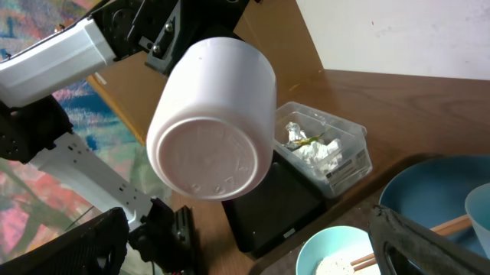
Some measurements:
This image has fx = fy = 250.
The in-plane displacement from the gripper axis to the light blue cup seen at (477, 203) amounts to 253 millimeters right and 106 millimeters down.
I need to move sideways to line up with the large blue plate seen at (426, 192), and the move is 276 millimeters right.
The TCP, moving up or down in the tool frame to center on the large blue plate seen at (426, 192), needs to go 160 millimeters down.
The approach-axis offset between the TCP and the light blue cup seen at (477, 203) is 143 millimeters.
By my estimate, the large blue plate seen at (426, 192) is 372 millimeters from the camera.
